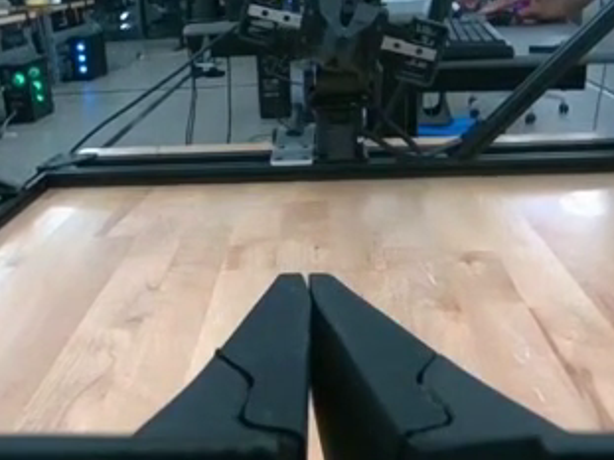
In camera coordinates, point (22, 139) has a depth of 397.6 cm.
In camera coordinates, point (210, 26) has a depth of 120.5 cm.
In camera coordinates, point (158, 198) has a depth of 72.5 cm.
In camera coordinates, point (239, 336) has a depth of 8.1 cm.
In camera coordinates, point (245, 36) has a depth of 57.6 cm.
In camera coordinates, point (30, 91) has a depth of 433.2 cm.
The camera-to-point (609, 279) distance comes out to 52.1 cm.
